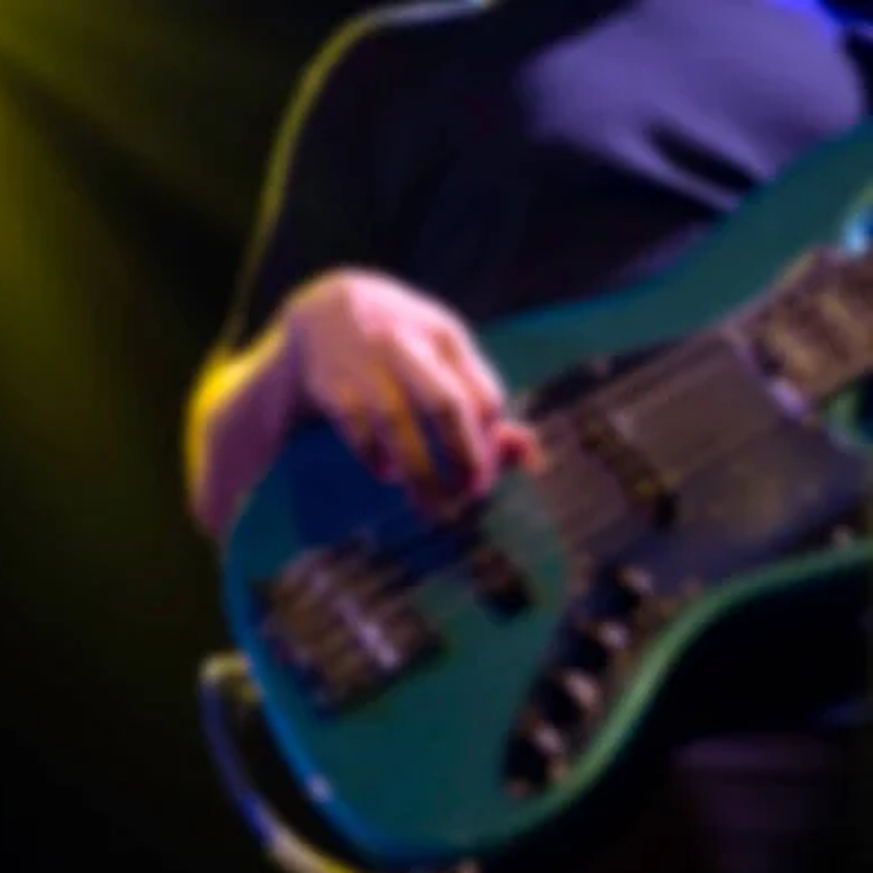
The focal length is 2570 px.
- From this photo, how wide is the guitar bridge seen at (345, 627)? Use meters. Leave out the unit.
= 0.09
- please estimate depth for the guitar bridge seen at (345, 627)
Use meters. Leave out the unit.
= 1.31
